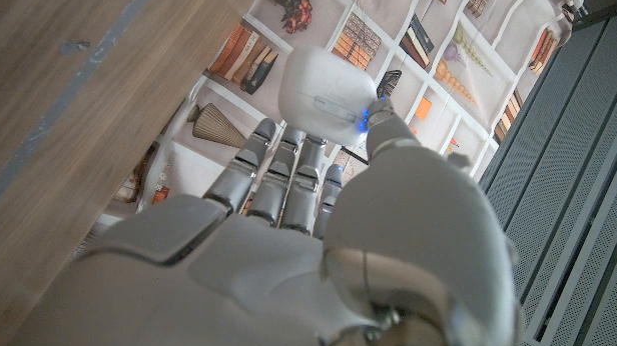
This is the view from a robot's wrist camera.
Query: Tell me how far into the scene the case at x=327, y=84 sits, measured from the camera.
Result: about 12.2 cm
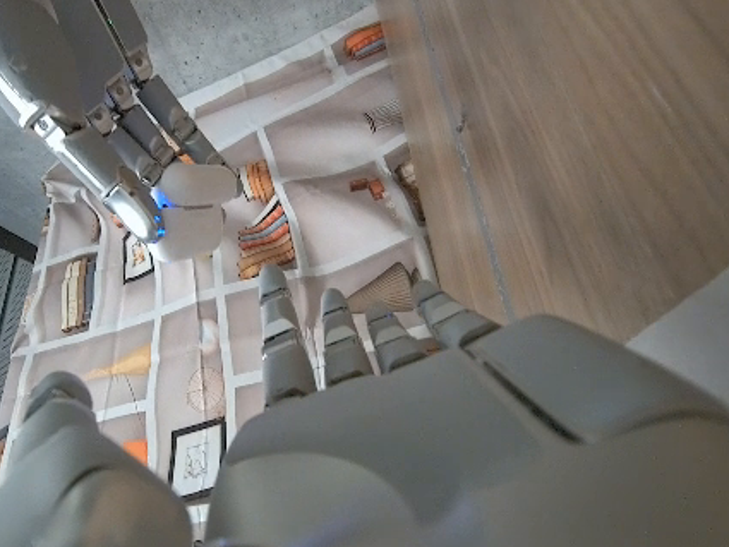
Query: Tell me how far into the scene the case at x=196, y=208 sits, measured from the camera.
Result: about 20.5 cm
